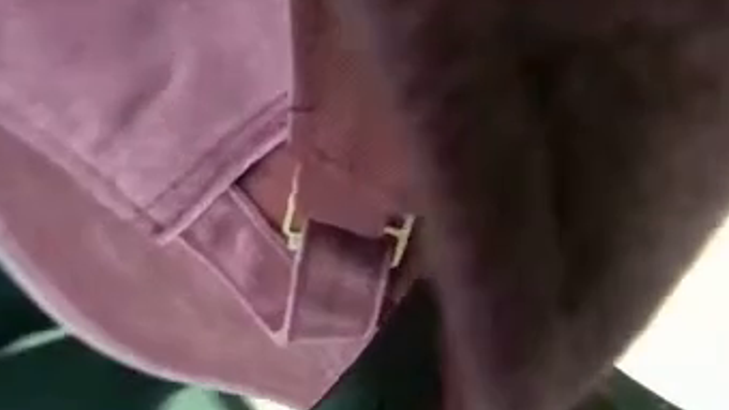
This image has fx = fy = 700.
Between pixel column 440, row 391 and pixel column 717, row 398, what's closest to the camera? pixel column 440, row 391
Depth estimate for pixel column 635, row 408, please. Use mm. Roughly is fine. 64 millimetres
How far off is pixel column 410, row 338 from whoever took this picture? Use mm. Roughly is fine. 83 millimetres
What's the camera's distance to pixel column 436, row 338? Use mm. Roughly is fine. 83 millimetres
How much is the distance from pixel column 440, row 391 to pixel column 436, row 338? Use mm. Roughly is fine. 13 millimetres
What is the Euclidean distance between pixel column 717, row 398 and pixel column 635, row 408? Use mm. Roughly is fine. 250 millimetres
